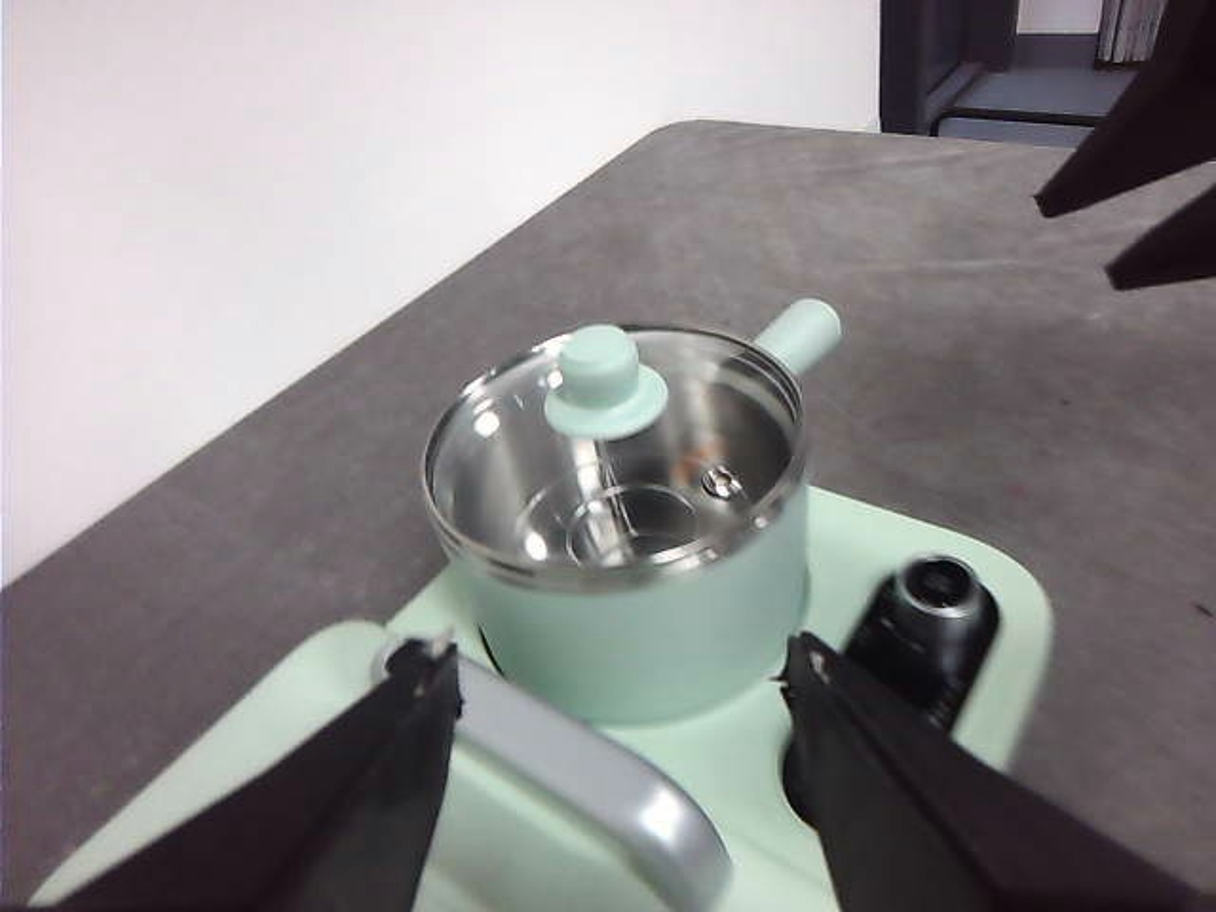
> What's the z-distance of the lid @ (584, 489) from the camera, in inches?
15.5 in, roughly.
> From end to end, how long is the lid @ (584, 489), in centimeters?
15.0 cm end to end.
